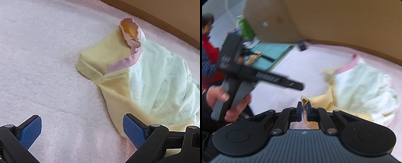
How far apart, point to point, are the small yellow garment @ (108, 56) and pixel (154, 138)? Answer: Taking depth into account, the small yellow garment @ (108, 56) and pixel (154, 138) are 20.2 centimetres apart.
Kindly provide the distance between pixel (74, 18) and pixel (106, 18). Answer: The distance from pixel (74, 18) to pixel (106, 18) is 6.8 centimetres.
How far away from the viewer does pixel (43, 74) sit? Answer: In this image, the depth of pixel (43, 74) is roughly 24.2 centimetres.
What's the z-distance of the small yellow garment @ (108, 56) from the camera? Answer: From the look of it, the small yellow garment @ (108, 56) is 27.3 centimetres from the camera.
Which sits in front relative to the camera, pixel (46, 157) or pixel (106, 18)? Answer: Of pixel (46, 157) and pixel (106, 18), the one in front from the camera's view is pixel (46, 157).
